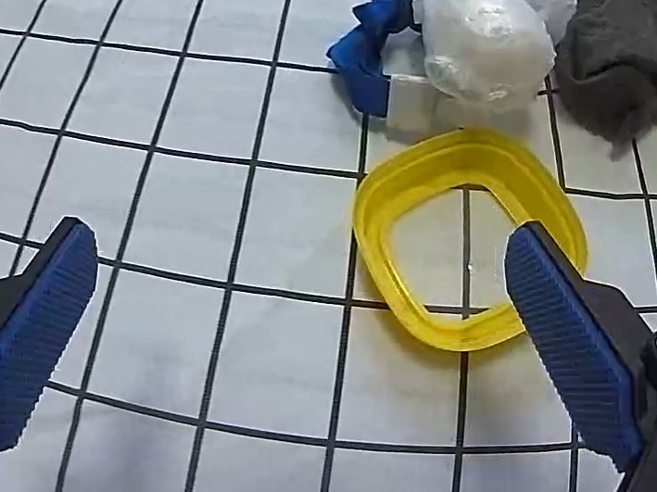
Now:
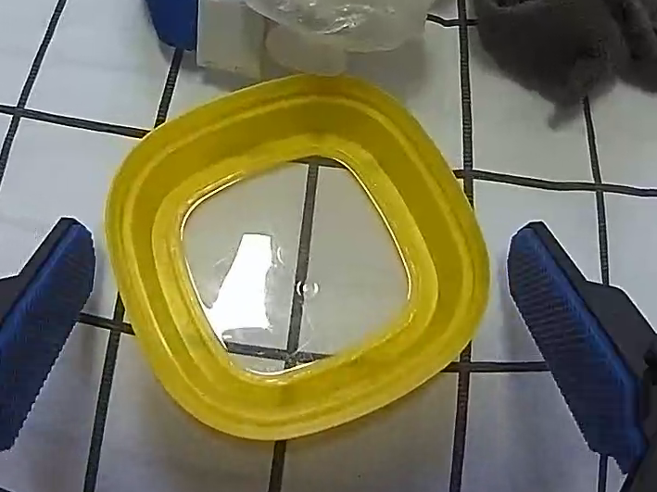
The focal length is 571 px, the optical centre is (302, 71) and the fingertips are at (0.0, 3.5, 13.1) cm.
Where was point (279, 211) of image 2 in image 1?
[448, 220]
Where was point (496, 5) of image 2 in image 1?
[574, 79]
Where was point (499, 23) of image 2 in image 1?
[575, 91]
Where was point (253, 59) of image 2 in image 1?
[426, 121]
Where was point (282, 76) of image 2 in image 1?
[447, 131]
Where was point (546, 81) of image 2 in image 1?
[606, 128]
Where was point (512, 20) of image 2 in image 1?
[584, 89]
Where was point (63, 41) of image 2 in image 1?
[277, 111]
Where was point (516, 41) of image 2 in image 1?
[586, 102]
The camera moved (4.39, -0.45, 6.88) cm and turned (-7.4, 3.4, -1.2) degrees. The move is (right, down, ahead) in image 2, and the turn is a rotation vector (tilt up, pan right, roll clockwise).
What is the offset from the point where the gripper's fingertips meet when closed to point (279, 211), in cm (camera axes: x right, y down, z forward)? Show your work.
Match in image 1: (448, 220)
Lens distortion: too large to triangulate
Depth by eye ≈ 12.8 cm
Right of the camera = (x - centre x) * depth / focal length = (279 - 302) * 12.8 / 571 = -0.5 cm
Down from the camera = (y - centre y) * depth / focal length = (211 - 71) * 12.8 / 571 = 3.1 cm
Offset = (right, down, depth) - fingertips = (-0.5, 3.1, 12.8) - (0.0, 3.5, 13.1) = (-0.5, -0.4, -0.3) cm
Between the fingers? yes
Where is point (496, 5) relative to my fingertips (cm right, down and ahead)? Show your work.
Match in image 1: (574, 79)
Lens distortion: too large to triangulate
Depth by eye ≈ 13.9 cm
Right of the camera ≈ 4.9 cm
Down from the camera ≈ -1.7 cm
Offset = (right, down, depth) - fingertips = (4.9, -1.7, 13.9) - (0.0, 3.5, 13.1) = (4.9, -5.2, 0.8) cm
Between the fingers? no
